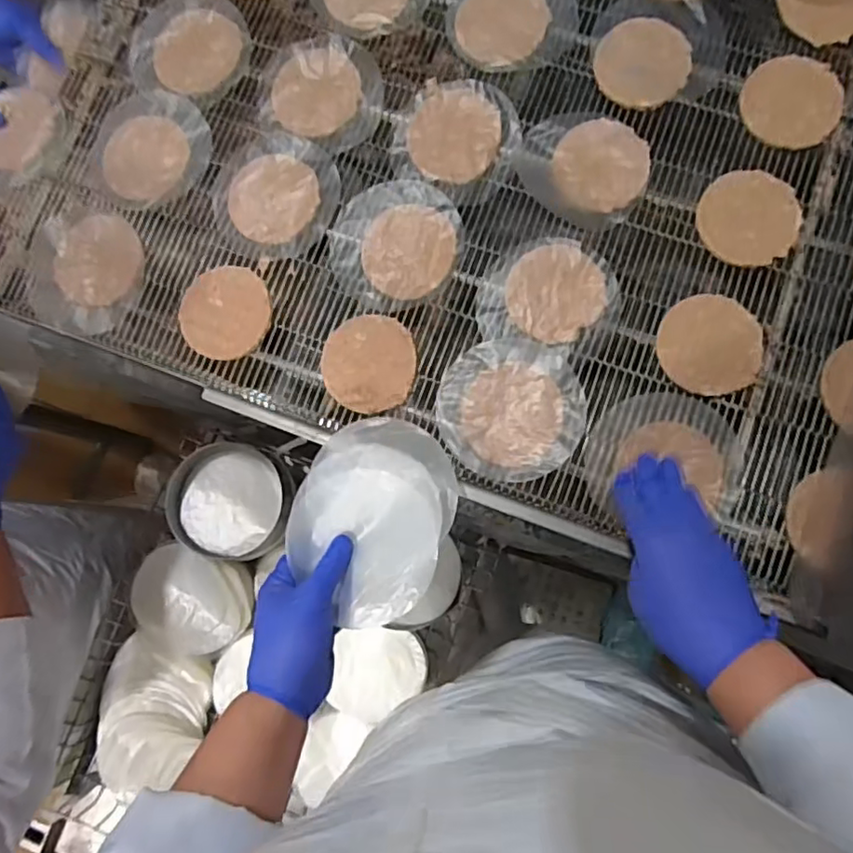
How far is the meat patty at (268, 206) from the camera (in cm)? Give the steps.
Endpoints: (226, 200), (321, 200)
Actual span ≈ 8.8 cm
Apparent span = 321 − 226 = 95 px
Focal length ≈ 610 px
Distance from the camera = focal length × actual span ÷ apparent span = 610 × 8.8 ÷ 95 = 56.5 cm
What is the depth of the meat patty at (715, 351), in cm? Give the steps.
Endpoints: (654, 345), (763, 345)
Actual span ≈ 9.3 cm
Apparent span = 763 − 654 = 109 px
Distance from the camera = focal length × actual span ÷ apparent span = 610 × 9.3 ÷ 109 = 52.0 cm
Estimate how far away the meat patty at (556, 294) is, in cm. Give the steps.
Endpoints: (503, 292), (608, 292)
Actual span ≈ 9.1 cm
Apparent span = 608 − 503 = 105 px
Distance from the camera = focal length × actual span ÷ apparent span = 610 × 9.1 ÷ 105 = 52.9 cm
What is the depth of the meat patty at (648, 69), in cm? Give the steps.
Endpoints: (592, 63), (692, 63)
Actual span ≈ 9.3 cm
Apparent span = 692 − 592 = 100 px
Distance from the camera = focal length × actual span ÷ apparent span = 610 × 9.3 ÷ 100 = 56.7 cm
